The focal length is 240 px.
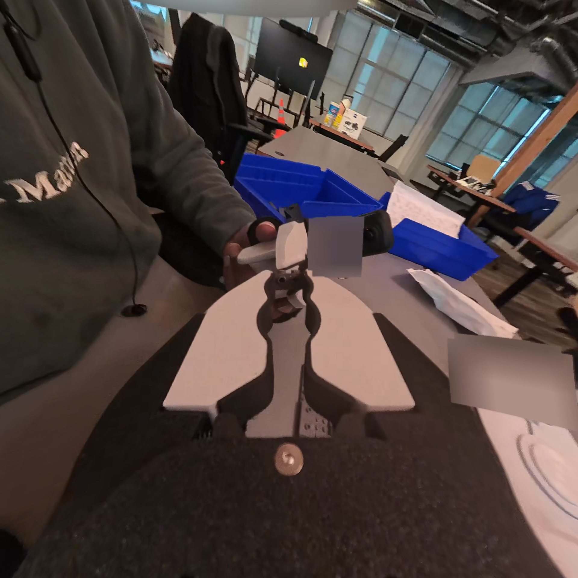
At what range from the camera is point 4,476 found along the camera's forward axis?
6.00 inches

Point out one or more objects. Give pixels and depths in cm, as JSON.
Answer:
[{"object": "small dark grey brick", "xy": [285, 278], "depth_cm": 14.4}, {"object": "grey worktop", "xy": [391, 300], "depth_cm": 48.1}, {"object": "crumpled white bag", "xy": [453, 300], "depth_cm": 47.9}]

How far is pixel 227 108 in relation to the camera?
132.9 centimetres

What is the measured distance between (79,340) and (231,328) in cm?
21.8

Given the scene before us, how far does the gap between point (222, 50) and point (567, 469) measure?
176.1cm

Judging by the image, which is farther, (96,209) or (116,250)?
(116,250)

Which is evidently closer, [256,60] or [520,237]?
[520,237]

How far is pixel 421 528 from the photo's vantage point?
0.041 meters

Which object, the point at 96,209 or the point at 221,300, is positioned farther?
the point at 96,209

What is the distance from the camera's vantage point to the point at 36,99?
17.5 centimetres

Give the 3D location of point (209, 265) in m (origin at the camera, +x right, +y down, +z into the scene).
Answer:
(-0.112, -0.033, 0.342)

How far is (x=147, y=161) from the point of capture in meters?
0.336

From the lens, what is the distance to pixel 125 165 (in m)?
0.266

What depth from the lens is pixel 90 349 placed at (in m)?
0.225

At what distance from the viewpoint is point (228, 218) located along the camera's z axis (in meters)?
0.323

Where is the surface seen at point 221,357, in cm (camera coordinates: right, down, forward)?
(-2.1, 2.2, 7.6)

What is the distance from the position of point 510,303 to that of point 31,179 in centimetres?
372.5

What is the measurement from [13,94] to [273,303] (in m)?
0.220
